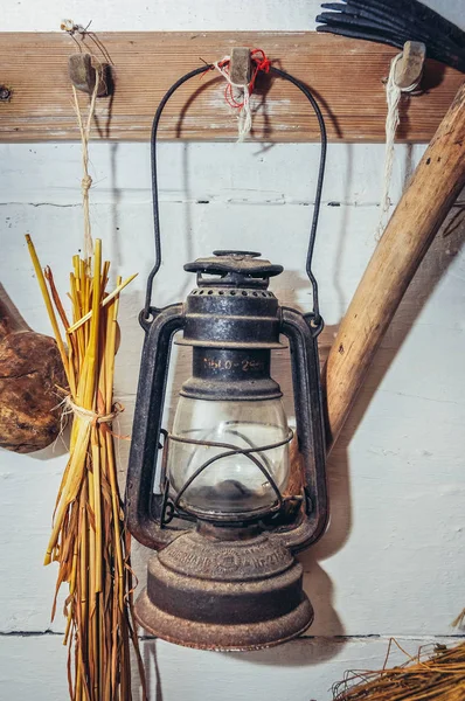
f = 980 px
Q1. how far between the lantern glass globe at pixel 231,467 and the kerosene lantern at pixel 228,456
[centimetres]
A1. 1 centimetre

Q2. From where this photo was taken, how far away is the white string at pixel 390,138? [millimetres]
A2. 710 millimetres

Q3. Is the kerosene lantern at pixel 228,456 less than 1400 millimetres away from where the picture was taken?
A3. yes

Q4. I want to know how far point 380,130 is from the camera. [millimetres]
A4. 722 millimetres

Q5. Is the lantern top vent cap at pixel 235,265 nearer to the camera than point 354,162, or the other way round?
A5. the lantern top vent cap at pixel 235,265

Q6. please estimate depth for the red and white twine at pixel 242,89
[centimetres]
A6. 71 centimetres

